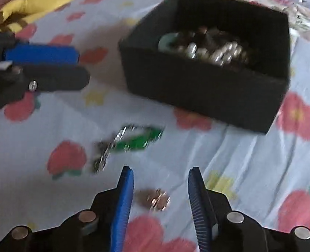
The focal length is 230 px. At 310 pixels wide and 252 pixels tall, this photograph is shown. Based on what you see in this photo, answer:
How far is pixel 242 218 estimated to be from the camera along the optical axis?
7.5cm

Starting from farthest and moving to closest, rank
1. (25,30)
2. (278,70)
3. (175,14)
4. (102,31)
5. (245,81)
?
(25,30) > (102,31) > (175,14) > (278,70) > (245,81)

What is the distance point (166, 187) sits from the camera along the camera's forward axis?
0.15 m

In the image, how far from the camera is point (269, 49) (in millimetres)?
207

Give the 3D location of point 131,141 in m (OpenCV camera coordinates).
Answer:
(-0.019, 0.012, 0.176)

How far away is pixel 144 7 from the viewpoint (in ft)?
1.06

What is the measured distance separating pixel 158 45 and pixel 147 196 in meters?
0.15

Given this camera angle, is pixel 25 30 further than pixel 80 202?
Yes

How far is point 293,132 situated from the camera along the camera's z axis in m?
0.17

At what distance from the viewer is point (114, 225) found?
2.98 inches

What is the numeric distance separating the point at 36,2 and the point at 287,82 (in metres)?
0.70

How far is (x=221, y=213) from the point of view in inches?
3.19

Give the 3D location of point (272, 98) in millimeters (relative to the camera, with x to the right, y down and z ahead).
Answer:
(78, -18, 136)

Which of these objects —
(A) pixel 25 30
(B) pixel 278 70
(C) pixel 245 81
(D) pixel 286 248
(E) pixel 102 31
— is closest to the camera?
(D) pixel 286 248

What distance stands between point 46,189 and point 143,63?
0.12 meters

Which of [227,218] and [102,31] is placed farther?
[102,31]

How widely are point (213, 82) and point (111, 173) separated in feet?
0.32

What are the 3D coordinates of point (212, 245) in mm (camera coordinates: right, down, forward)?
(20, 42, 69)

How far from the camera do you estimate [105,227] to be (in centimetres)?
7.4

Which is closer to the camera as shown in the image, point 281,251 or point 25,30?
point 281,251

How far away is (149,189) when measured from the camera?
151mm

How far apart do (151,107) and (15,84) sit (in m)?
0.12

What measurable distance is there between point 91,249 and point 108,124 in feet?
0.43
